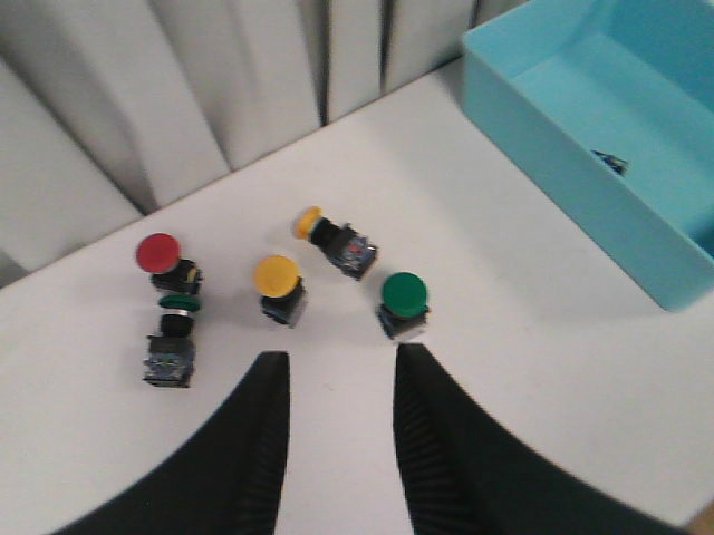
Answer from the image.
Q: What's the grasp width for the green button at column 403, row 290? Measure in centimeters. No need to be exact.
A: About 4 centimeters, judging by the image.
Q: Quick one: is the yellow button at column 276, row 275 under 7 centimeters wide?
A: yes
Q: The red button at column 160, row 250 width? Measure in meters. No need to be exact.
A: 0.04 meters, roughly.
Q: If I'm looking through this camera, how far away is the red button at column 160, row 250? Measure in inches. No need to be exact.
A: About 19 inches from the camera.
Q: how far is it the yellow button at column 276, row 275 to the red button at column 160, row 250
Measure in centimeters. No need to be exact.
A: Straight line: 11 centimeters.
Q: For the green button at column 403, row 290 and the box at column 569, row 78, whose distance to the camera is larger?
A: The box sits farther back.
